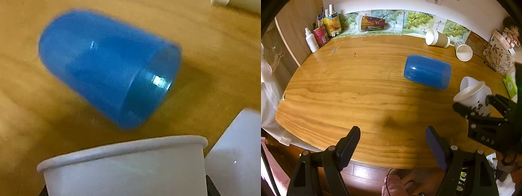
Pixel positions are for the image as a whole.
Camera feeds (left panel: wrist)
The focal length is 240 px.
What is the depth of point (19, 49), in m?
0.24
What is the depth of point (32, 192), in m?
0.16
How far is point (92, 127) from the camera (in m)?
0.18
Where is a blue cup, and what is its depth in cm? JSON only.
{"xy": [108, 73], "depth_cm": 14.6}
